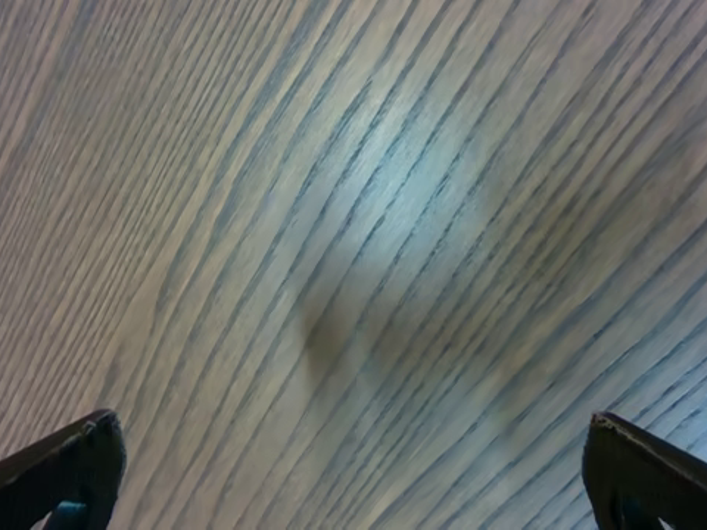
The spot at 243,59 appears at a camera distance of 17 cm.
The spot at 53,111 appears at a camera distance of 20 cm.
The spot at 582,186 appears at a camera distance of 15 cm.
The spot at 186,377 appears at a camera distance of 19 cm.
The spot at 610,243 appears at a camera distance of 15 cm.
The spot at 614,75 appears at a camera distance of 14 cm.
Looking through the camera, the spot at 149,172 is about 19 cm away.
